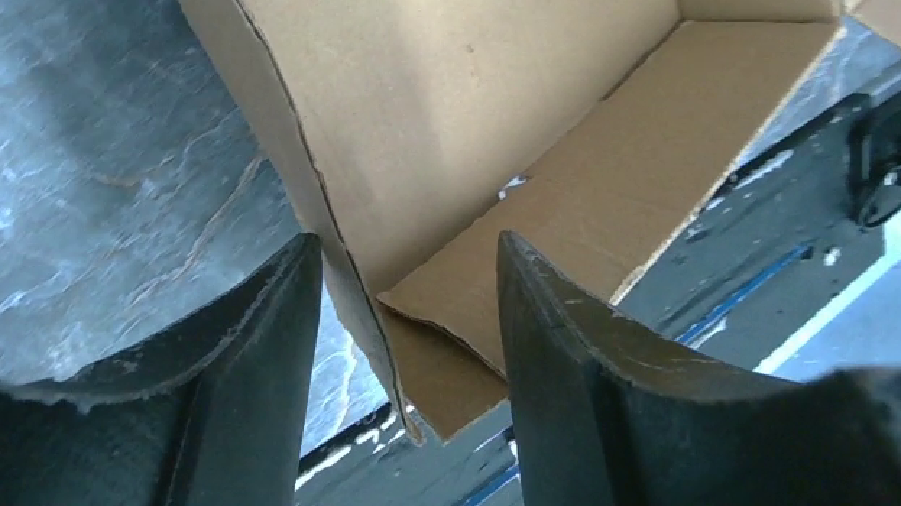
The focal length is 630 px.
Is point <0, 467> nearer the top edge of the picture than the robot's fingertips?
no
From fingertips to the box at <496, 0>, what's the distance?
9.6 cm
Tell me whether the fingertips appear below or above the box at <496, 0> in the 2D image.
below
